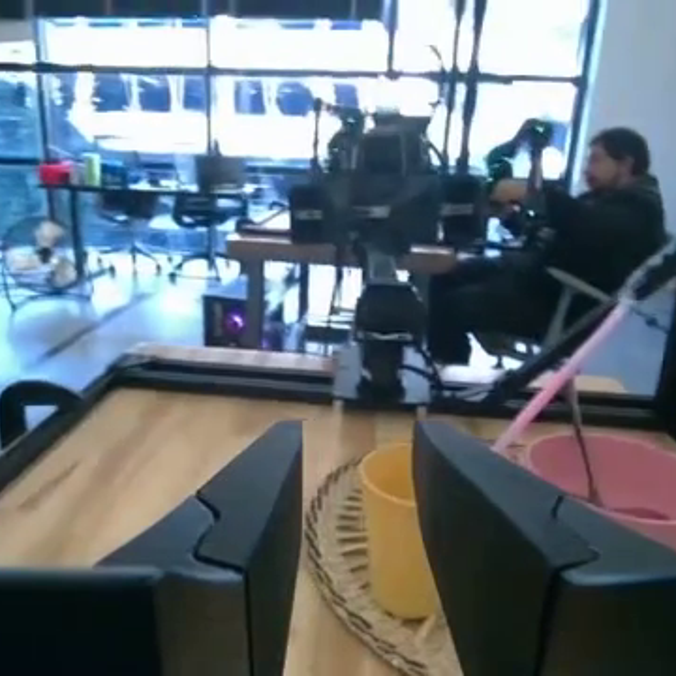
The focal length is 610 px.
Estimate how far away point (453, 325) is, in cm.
239.7
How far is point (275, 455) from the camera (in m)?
0.088
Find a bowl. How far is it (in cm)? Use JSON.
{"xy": [626, 477], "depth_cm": 55.9}
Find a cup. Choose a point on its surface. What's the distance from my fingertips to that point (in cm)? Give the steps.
Where the fingertips would meet: at (362, 450), depth ≈ 11.0 cm
Cup: at (395, 536), depth ≈ 41.2 cm
Forward = object depth - fingertip depth = 41.2 - 11.0 = 30.2 cm
Right of the fingertips ≈ 5.0 cm
Down from the fingertips ≈ 11.2 cm
Straight-line distance = √(forward² + right² + down²) = √(30.2² + 5.0² + 11.2²) = 32.6 cm
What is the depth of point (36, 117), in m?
4.497
